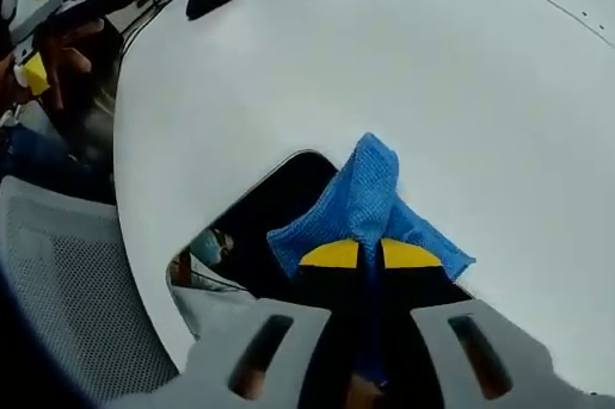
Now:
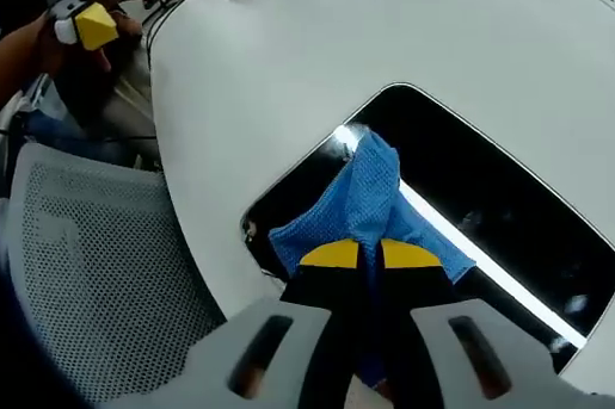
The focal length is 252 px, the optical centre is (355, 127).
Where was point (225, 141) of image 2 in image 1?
[160, 188]
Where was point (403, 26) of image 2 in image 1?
[339, 73]
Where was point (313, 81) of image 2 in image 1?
[236, 136]
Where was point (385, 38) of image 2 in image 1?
[315, 88]
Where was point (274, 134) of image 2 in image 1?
[196, 190]
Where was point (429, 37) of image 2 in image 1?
[364, 88]
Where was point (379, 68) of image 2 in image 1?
[300, 127]
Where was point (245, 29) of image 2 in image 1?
[194, 61]
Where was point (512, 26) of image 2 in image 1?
[473, 72]
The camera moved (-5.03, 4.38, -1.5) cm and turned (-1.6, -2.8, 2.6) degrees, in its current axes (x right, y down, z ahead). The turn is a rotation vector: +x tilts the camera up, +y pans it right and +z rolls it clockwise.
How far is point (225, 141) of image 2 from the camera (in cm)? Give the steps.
Match in image 1: (160, 188)
Lens distortion: too large to triangulate
Depth by eye ~ 18.9 cm
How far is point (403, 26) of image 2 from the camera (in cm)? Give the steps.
Match in image 1: (339, 73)
Lens distortion: too large to triangulate
Depth by eye ~ 21.9 cm
